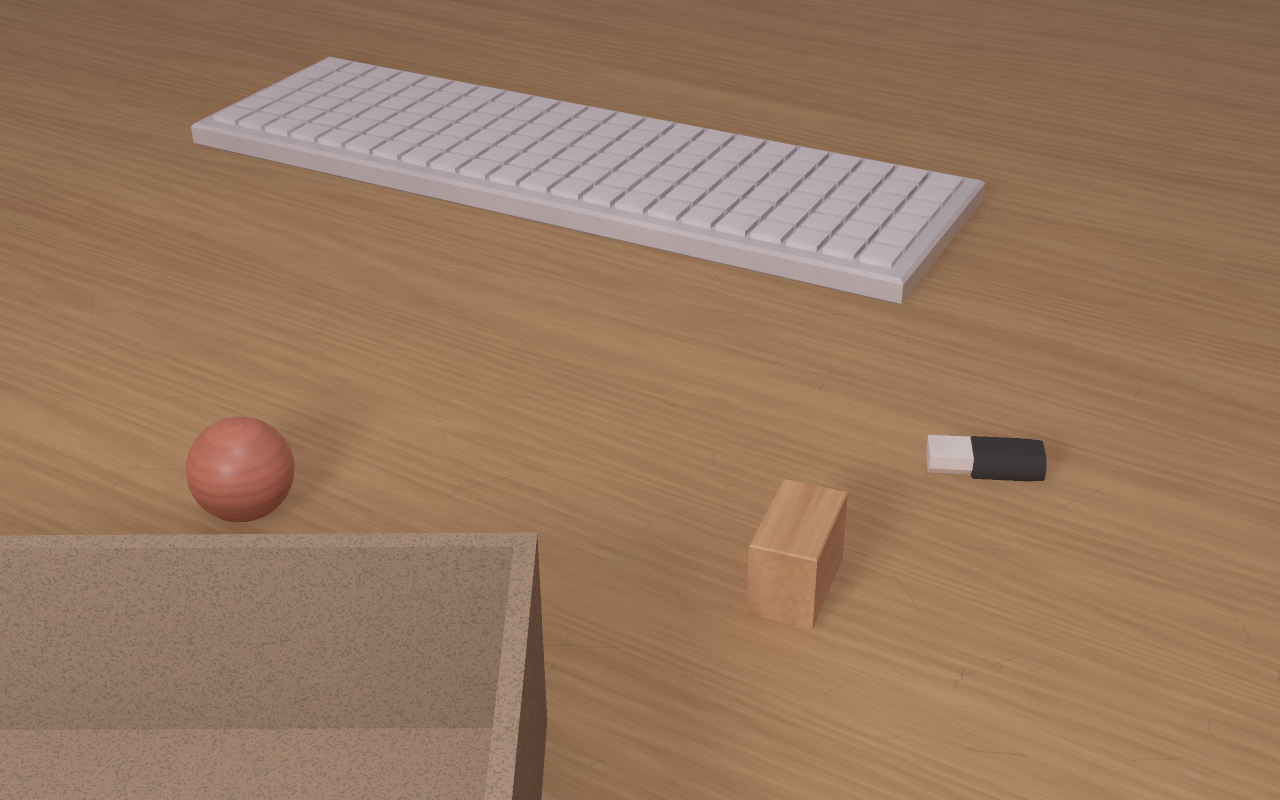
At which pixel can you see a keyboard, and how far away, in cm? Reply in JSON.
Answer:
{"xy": [609, 174], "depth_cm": 81.7}

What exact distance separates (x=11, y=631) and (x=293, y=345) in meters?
0.254

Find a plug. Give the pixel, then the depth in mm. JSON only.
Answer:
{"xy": [987, 457], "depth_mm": 594}

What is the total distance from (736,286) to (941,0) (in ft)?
1.563

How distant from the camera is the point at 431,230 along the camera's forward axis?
795 millimetres

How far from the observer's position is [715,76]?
985 mm

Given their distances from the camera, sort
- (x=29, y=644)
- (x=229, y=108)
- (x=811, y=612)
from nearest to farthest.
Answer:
(x=29, y=644), (x=811, y=612), (x=229, y=108)

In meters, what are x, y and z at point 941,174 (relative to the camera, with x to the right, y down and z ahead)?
(0.160, -0.120, 0.810)

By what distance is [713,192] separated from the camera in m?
0.792

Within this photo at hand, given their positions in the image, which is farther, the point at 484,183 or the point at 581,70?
the point at 581,70

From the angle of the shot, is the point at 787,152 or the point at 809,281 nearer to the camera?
the point at 809,281

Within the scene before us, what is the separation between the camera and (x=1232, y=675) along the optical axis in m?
0.505

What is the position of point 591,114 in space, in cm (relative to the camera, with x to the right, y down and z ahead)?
(-2.8, -16.6, 88.5)

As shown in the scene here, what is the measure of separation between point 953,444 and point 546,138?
1.143ft

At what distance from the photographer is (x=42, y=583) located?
17.80 inches

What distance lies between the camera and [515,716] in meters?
0.385

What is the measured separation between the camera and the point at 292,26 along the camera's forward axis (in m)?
1.076

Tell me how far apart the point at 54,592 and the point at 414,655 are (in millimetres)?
108

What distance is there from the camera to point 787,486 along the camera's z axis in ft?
1.789
